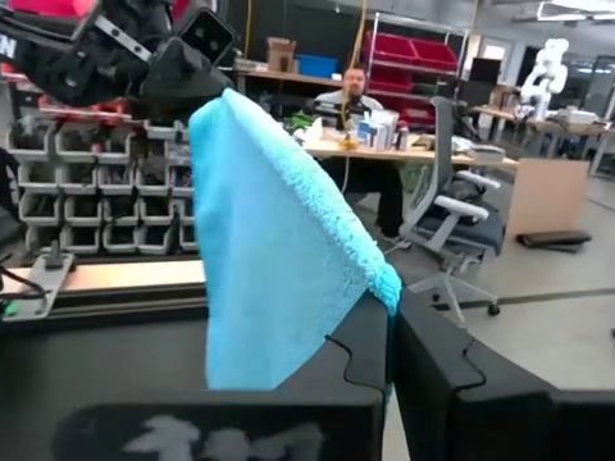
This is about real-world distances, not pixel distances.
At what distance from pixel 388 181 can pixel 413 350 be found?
295.2 cm

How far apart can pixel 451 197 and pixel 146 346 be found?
171.4 centimetres

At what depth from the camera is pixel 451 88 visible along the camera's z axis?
3.942 m

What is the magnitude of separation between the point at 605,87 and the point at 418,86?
2783 millimetres

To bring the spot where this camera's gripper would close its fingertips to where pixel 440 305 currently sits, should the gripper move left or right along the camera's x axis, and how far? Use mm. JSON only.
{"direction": "right", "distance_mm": 739}

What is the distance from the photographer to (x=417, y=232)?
209.5 centimetres

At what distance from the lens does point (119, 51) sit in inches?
15.12

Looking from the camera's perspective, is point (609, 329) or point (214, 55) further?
point (609, 329)

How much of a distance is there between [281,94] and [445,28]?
2.043 m

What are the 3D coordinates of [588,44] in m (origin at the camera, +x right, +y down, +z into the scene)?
(3.521, -2.340, 4.846)

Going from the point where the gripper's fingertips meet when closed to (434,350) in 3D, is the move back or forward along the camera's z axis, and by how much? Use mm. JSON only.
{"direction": "back", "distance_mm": 40}

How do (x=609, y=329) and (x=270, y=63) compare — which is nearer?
(x=609, y=329)

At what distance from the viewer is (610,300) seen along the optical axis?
8.439 feet

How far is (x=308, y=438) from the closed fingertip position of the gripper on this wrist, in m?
0.075

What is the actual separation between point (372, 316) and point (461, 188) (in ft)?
7.218

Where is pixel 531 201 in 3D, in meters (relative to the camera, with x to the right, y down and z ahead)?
(1.826, -0.236, 3.217)

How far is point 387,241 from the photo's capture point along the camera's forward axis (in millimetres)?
3075

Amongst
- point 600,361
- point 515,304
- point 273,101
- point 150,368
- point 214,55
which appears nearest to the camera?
point 214,55

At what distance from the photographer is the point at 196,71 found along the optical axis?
1.268 ft

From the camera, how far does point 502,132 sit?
11.269 ft

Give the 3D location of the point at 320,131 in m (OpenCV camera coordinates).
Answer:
(0.083, -0.574, 2.403)

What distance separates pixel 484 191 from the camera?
2.227 meters

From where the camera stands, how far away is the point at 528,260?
3.037 meters

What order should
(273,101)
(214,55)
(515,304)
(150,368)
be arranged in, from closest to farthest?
1. (214,55)
2. (150,368)
3. (515,304)
4. (273,101)

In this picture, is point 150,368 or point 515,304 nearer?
point 150,368

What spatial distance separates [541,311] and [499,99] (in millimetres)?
1974

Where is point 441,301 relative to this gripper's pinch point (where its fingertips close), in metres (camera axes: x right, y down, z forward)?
(0.755, 0.392, 2.221)
